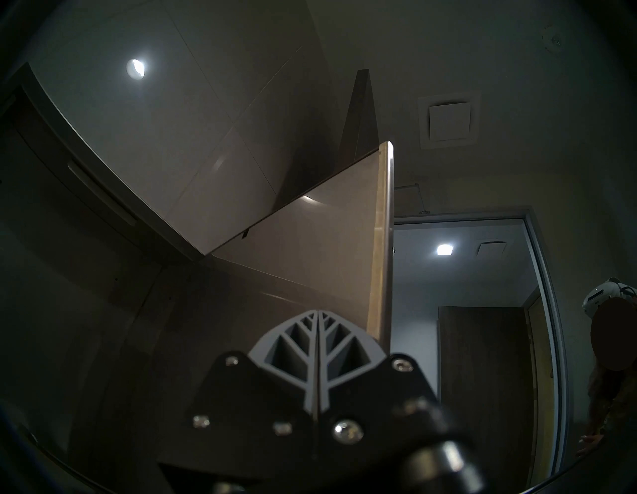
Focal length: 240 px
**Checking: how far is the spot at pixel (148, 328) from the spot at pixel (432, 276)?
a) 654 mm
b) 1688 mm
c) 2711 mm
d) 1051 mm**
c)

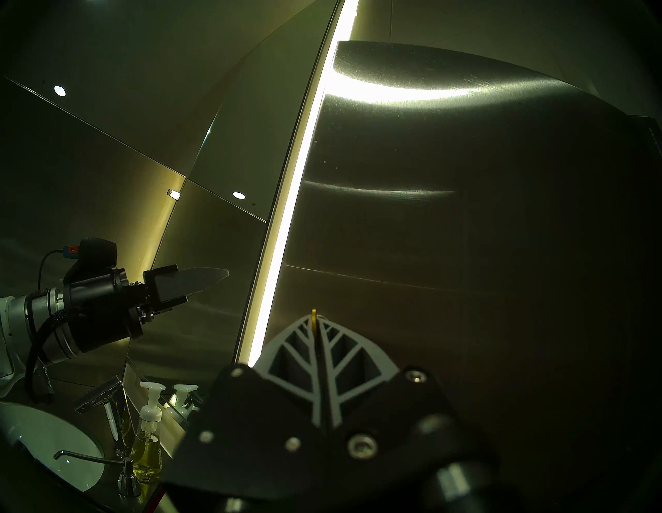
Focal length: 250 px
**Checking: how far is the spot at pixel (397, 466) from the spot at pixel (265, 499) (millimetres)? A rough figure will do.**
26 mm

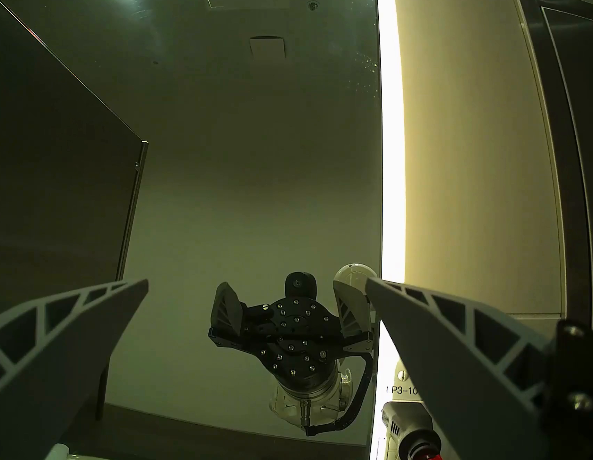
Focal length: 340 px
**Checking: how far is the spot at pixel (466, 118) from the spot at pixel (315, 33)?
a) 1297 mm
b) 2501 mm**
a)

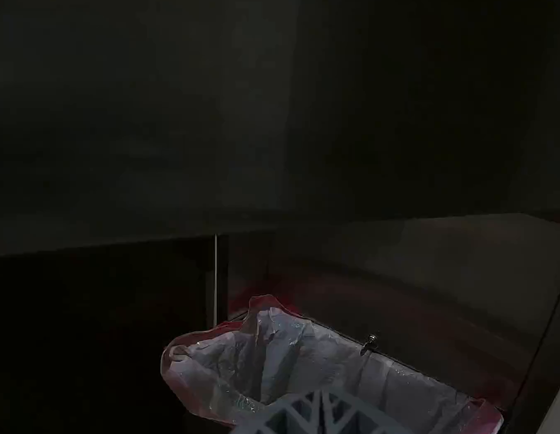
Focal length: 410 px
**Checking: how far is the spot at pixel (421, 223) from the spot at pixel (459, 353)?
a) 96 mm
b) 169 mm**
b)

